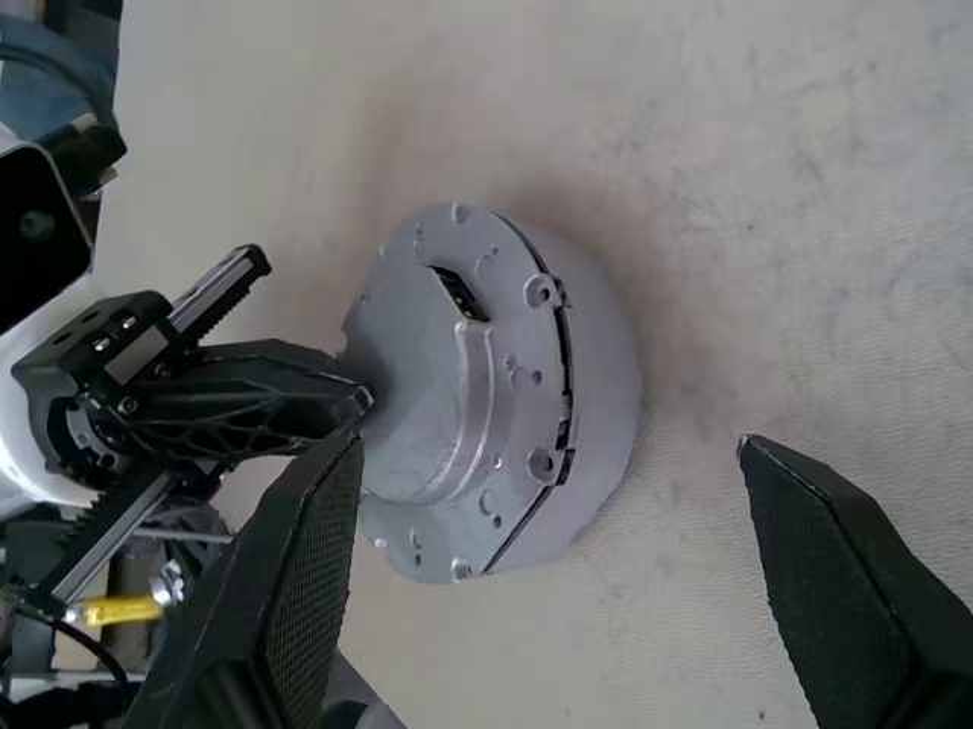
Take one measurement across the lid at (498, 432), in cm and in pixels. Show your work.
True size ≈ 8.4 cm
Edge pixels: (477, 206), (511, 568)
Apparent size = √((511 - 477)² + (568 - 206)²) = 364 px
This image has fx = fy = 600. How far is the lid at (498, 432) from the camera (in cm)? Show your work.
Depth = focal length × true size / apparent size = 600 × 8.4 / 364 = 13.8 cm
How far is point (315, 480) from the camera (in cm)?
8.1
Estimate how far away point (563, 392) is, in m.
0.121
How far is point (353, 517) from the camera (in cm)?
9.1
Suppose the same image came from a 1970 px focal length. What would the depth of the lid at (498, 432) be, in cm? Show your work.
Depth = focal length × true size / apparent size = 1970 × 8.4 / 364 = 45.5 cm
